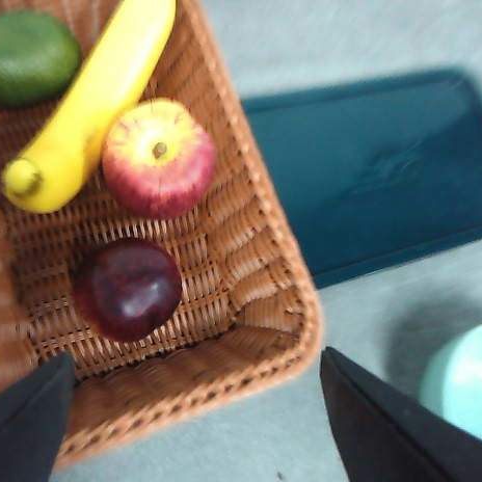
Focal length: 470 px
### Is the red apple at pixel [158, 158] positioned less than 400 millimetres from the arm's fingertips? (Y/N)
Y

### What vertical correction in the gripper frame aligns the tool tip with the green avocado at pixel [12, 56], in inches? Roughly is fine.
Shift 3 inches up.

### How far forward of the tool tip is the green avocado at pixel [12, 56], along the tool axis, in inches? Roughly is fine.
Approx. 8 inches.

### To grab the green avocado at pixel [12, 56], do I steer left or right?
For the green avocado at pixel [12, 56], it's left.

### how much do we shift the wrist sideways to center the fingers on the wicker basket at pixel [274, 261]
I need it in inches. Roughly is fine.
Approximately 2 inches to the right.

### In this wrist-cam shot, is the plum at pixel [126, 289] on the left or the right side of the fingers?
That's left.

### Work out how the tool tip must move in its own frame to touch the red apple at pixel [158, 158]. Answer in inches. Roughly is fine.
It's 1 inch to the left, 1 inch up and 7 inches forward.

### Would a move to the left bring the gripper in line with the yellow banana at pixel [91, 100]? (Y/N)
Y

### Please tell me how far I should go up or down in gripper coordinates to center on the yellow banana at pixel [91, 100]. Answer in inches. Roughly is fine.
Go 2 inches up.

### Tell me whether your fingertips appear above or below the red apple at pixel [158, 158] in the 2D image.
The fingertips appear below the red apple at pixel [158, 158] in the 2D image.

